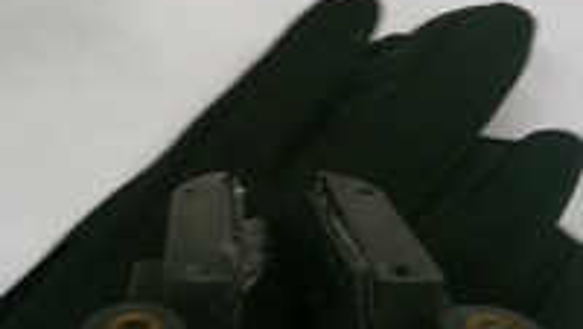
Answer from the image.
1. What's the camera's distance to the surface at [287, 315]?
about 0.124 m
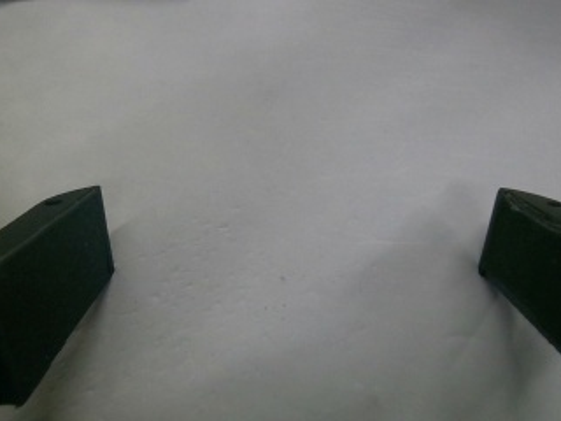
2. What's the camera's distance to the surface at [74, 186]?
about 0.104 m
